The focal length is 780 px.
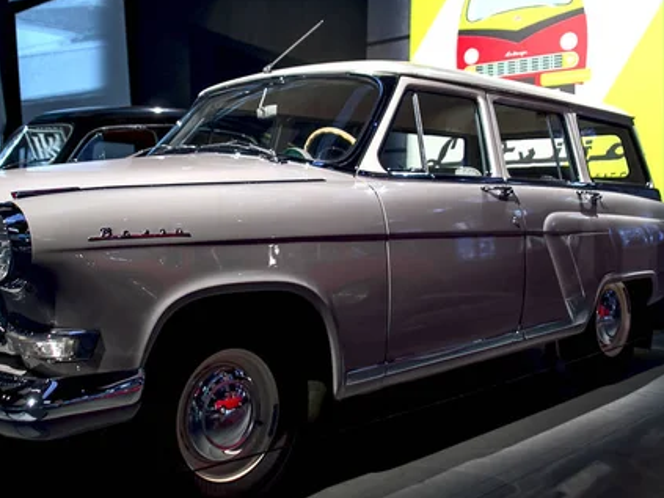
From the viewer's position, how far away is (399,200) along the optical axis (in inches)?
121

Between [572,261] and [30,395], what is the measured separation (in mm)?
2896

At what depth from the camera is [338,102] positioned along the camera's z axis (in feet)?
11.2

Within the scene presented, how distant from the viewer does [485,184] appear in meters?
3.58

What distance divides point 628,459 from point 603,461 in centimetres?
11

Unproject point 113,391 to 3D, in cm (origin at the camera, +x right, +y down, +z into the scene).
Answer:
(-62, 41, 219)

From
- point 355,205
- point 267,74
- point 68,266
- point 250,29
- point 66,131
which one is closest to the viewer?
point 68,266

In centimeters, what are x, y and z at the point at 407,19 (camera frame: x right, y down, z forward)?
(77, -236, 815)

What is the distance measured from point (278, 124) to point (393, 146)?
54cm

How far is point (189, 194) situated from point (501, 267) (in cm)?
163

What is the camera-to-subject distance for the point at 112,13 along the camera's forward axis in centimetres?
1018

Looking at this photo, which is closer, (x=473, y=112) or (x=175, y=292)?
(x=175, y=292)

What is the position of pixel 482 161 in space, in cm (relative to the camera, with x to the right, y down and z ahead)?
(70, -41, 374)

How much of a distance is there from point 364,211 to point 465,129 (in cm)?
143

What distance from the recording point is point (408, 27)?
8131 mm

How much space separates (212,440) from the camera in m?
2.60

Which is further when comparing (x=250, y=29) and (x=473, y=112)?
(x=250, y=29)

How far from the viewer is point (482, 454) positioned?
131 inches

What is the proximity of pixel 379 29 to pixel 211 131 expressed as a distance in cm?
518

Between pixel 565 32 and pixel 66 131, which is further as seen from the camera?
pixel 565 32

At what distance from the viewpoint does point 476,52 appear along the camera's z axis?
24.3ft

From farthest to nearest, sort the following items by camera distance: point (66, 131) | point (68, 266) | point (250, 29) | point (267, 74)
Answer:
1. point (250, 29)
2. point (66, 131)
3. point (267, 74)
4. point (68, 266)

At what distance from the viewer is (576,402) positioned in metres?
4.19
